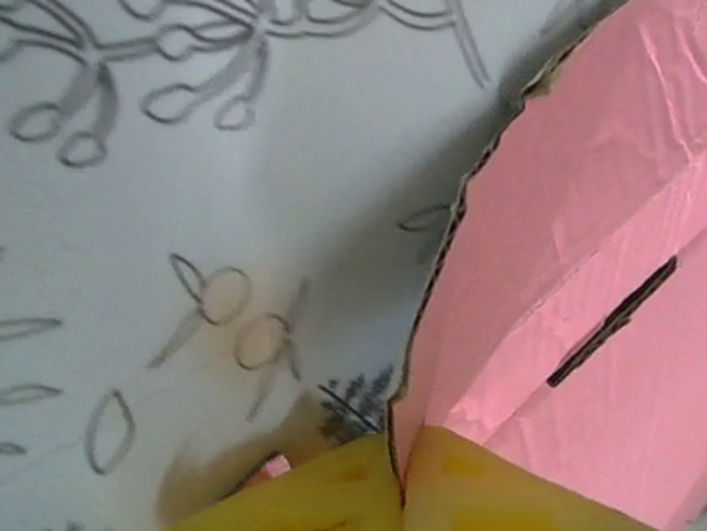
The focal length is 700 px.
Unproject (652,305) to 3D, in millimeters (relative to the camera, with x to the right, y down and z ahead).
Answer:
(66, 9, 152)

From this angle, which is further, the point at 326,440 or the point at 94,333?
the point at 326,440

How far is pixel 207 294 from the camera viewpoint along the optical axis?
0.229ft

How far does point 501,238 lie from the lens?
0.10 meters

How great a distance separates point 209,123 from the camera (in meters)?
0.06

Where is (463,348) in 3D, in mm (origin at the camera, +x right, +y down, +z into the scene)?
(16, 11, 99)

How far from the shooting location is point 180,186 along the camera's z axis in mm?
62

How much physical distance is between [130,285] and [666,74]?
90 millimetres

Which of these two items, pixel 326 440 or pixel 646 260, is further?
pixel 646 260

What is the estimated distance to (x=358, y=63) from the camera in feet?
0.23

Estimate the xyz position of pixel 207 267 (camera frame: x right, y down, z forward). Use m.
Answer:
(-0.014, 0.000, 0.068)

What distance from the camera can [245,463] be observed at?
0.282 feet

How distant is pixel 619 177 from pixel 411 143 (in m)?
0.05

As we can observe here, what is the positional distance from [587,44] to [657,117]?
26 millimetres

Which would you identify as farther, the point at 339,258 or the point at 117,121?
the point at 339,258

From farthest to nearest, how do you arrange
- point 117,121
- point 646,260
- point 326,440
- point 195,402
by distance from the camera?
point 646,260
point 326,440
point 195,402
point 117,121

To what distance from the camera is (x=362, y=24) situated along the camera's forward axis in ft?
0.22

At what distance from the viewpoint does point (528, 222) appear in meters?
0.10

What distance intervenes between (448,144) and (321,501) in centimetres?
4.3

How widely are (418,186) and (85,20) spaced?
44 millimetres

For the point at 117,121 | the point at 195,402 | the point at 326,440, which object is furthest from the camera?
the point at 326,440

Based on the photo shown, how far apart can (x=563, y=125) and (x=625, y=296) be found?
1.90 inches

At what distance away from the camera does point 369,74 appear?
0.07 metres
